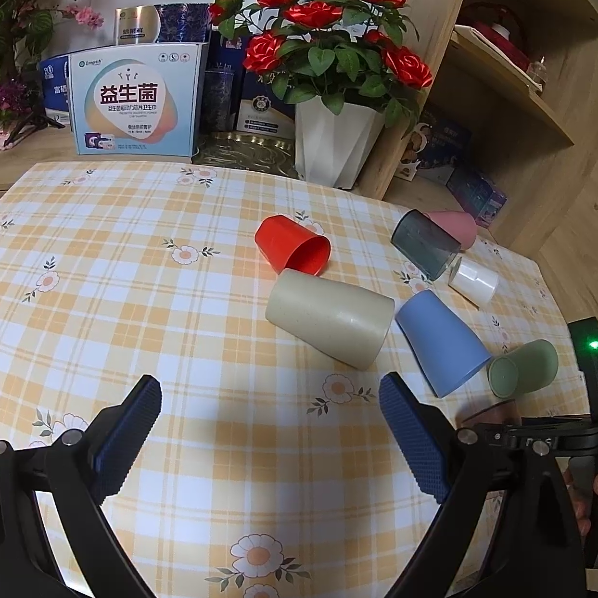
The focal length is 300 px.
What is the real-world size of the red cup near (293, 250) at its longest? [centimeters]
8.8 centimeters

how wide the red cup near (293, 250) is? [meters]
0.057 meters

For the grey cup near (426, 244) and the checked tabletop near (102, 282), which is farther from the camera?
the grey cup

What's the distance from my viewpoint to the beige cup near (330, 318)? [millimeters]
241 millimeters

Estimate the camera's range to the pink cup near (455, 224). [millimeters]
415 millimeters

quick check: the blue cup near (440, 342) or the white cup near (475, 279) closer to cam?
the blue cup

